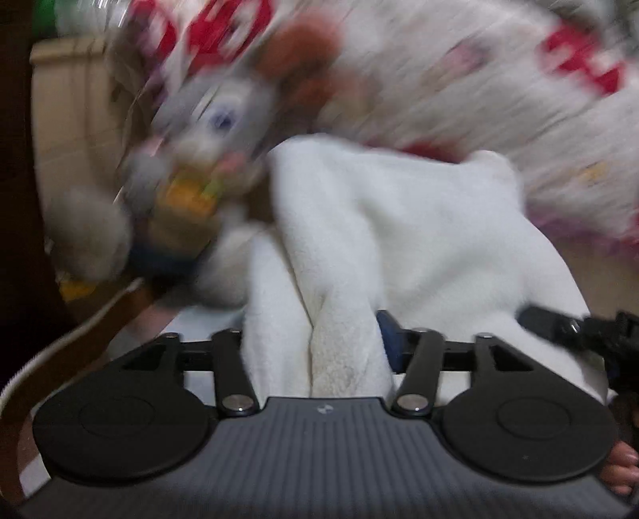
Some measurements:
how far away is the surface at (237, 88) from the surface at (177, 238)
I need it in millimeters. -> 214 mm
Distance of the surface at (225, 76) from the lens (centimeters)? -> 34.8 cm
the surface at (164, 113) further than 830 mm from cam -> no
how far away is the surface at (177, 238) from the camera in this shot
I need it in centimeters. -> 34.6 cm
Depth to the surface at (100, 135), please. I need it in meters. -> 0.372 m
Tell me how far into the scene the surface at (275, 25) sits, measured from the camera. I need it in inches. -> 12.8 in
